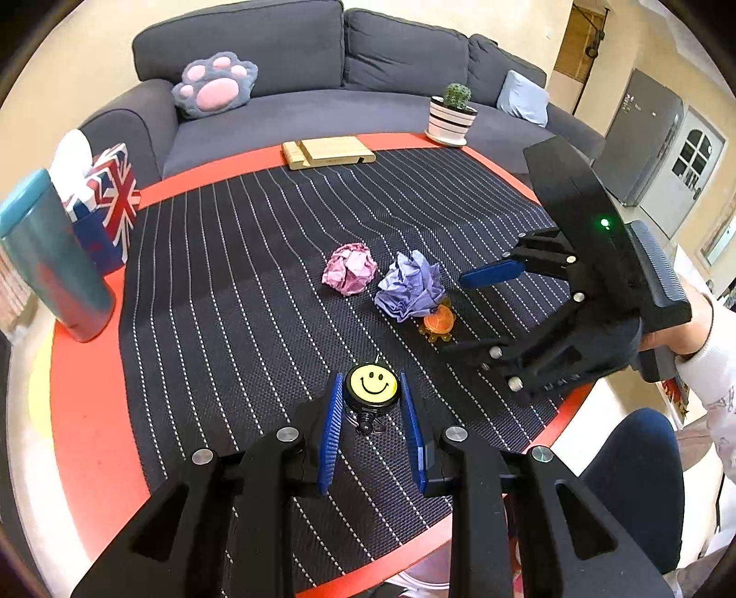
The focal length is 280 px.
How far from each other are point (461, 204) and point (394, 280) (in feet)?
0.701

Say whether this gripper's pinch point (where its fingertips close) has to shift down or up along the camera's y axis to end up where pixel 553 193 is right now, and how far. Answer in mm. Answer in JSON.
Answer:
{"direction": "up", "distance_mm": 79}

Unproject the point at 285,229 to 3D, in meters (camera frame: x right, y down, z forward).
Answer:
(-0.087, -0.084, 0.271)

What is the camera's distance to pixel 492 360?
0.518 ft

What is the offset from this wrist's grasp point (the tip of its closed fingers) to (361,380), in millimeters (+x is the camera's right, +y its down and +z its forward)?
(-4, -6, -14)

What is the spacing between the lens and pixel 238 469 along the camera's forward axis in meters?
0.067

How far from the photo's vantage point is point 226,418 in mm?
161

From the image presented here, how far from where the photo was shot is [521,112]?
111.3 centimetres

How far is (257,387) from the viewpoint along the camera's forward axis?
0.177m

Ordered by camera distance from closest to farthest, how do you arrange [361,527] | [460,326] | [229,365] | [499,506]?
[499,506], [361,527], [229,365], [460,326]

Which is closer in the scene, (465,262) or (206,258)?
(206,258)

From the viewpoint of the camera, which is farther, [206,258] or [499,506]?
[206,258]

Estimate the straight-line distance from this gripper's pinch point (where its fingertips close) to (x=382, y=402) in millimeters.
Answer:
22

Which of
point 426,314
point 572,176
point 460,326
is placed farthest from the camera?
point 460,326

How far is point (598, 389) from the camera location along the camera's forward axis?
0.695 ft

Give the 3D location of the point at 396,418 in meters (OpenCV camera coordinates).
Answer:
(0.017, 0.071, 0.179)

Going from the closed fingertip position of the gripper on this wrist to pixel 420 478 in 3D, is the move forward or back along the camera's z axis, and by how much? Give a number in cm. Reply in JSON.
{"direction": "back", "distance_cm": 6.3}

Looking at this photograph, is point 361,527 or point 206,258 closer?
point 361,527

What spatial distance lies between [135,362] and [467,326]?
0.915 feet

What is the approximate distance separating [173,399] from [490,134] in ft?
3.536

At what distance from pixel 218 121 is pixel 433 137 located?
1.942 feet

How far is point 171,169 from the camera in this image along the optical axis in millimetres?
434

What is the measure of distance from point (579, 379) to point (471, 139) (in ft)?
2.925

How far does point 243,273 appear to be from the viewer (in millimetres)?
227

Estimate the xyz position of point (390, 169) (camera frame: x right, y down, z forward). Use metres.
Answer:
(0.028, -0.208, 0.377)

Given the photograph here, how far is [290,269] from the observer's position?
235mm

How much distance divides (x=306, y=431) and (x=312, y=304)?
0.485 feet
